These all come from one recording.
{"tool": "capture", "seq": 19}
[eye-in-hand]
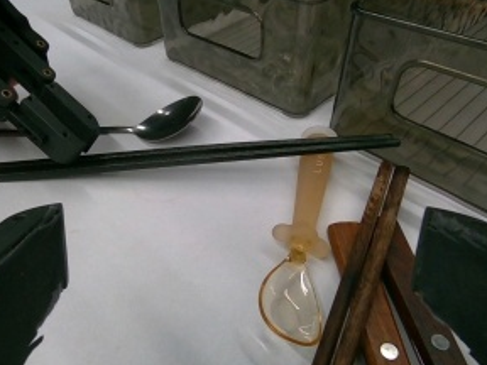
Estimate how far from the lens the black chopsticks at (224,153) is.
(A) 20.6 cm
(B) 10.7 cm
A
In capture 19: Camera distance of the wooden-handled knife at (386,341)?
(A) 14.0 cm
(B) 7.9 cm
A
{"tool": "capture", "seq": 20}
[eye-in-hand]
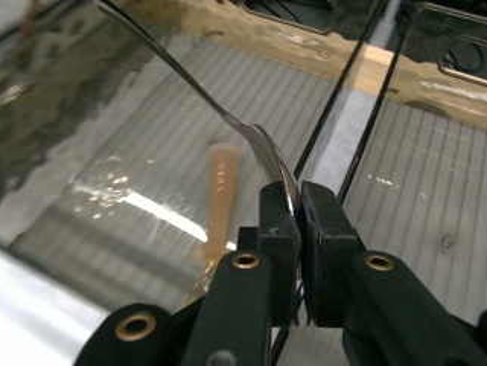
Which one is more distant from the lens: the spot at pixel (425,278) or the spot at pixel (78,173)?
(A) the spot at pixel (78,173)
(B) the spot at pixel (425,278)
A
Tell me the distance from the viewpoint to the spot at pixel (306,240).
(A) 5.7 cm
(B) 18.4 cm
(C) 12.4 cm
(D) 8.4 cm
D
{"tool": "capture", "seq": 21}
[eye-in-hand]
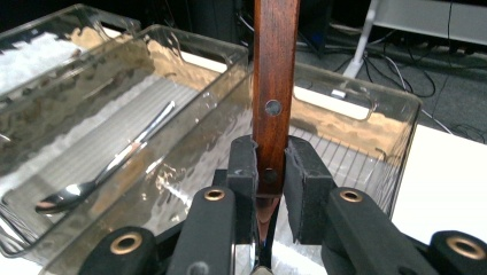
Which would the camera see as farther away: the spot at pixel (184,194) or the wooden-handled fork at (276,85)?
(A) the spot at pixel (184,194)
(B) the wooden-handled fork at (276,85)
A
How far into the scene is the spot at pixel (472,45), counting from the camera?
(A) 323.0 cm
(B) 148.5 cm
B
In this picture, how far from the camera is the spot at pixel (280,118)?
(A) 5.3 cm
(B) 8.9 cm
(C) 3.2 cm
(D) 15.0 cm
B
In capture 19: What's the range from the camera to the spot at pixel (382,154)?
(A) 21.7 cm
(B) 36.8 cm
A
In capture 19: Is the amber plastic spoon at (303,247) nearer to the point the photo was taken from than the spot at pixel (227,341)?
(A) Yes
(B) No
B
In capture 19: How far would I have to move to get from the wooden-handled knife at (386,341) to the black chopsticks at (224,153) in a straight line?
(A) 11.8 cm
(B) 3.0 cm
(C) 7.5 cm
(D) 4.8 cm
A
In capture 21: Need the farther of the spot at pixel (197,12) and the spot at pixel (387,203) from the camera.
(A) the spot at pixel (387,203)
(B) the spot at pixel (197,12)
B
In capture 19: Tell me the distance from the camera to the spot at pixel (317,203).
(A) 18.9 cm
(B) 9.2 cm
A
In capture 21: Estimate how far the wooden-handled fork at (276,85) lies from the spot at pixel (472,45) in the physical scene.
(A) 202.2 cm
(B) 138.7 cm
A
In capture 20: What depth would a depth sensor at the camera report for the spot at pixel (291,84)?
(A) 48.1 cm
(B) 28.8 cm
B
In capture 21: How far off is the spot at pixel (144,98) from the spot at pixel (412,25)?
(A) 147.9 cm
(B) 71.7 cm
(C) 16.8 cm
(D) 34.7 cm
A
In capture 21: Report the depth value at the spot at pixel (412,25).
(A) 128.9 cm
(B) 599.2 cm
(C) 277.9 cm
A
